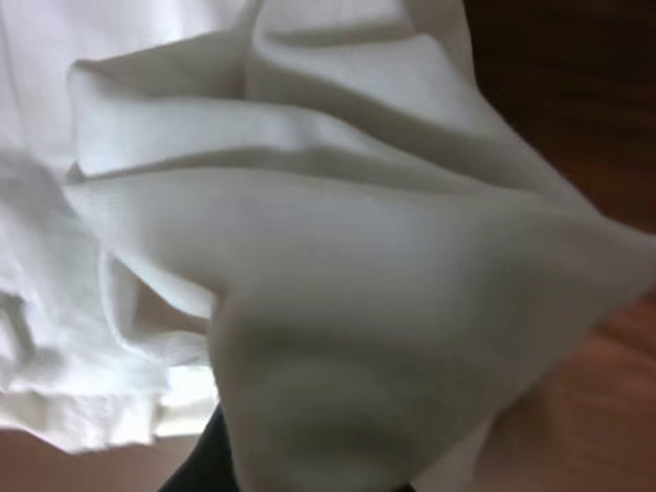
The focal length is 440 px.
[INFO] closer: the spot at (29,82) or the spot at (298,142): spot at (298,142)
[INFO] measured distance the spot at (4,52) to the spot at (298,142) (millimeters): 159
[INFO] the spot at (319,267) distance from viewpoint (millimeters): 81
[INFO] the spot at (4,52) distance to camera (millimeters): 167
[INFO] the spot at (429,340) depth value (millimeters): 78
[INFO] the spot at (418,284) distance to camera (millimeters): 79
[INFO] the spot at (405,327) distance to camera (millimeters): 78
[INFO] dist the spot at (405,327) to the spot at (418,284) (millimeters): 8
